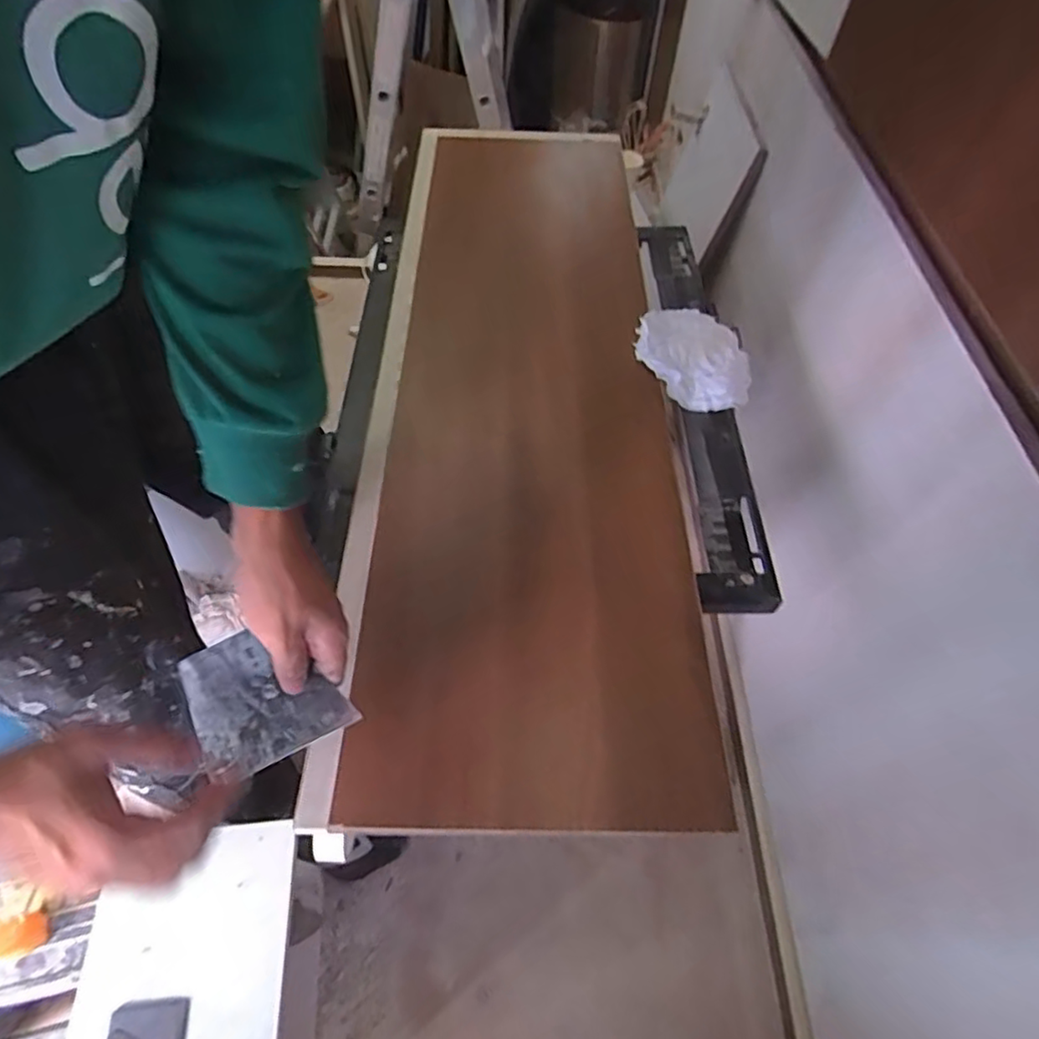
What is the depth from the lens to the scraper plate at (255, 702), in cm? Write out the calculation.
Edges: (206, 766), (345, 695)
True size parallel to the image plane ≈ 11.3 cm
Size in pixels = √((345 − 206)² + (766 − 695)²) = 156 px
Focal length ≈ 610 px
Distance from the camera = focal length × true size ÷ size in pixels = 610 × 11.3 ÷ 156 = 44.2 cm
